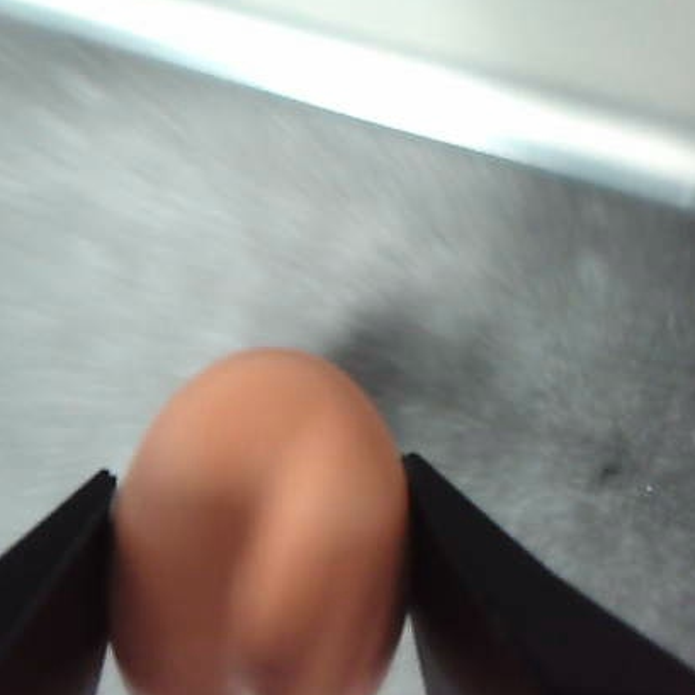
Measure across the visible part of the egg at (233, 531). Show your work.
True span ≈ 3.8 cm
Edge pixels: (114, 531), (405, 531)
Apparent span = 405 - 114 = 291 px
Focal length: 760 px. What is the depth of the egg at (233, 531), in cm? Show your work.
Depth = focal length · true span / apparent span = 760 · 3.8 / 291 = 9.9 cm
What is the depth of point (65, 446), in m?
0.172
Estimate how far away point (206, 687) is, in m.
0.091
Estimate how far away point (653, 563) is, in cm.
14.6
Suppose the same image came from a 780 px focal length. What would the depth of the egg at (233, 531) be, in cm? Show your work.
Depth = focal length · true span / apparent span = 780 · 3.8 / 291 = 10.2 cm
